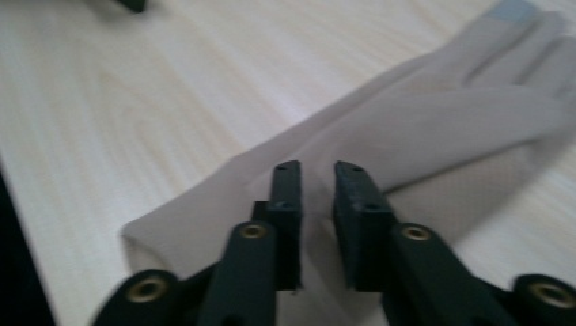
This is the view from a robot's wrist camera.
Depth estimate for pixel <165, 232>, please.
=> 4.7 inches.
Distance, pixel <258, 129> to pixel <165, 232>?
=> 2.7 inches.
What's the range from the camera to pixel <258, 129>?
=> 6.3 inches.
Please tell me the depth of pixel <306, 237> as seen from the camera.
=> 4.2 inches.
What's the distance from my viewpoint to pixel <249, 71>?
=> 7.0 inches.
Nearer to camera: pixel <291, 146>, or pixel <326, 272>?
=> Pixel <326, 272>.
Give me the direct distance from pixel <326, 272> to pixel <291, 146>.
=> 2.6 inches.
